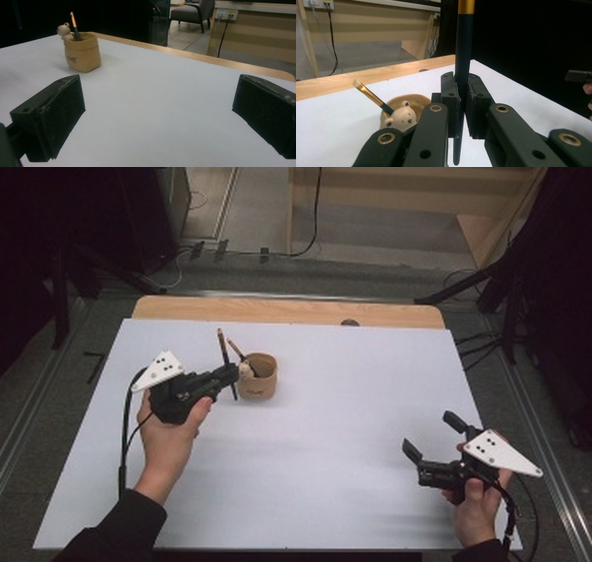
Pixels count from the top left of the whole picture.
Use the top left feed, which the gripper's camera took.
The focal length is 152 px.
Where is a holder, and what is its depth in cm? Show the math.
Pixel: (82, 52)
Edge pixels: (65, 55), (98, 49)
Size in the image = sqrt((98 - 65)^2 + (55 - 49)^2) = 34 px
True size: about 7.9 cm
Depth = focal length * true size / size in the image = 152 * 7.9 / 34 = 35.3 cm
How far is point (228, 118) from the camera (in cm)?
24.1
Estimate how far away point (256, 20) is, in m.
1.22
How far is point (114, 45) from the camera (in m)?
0.52
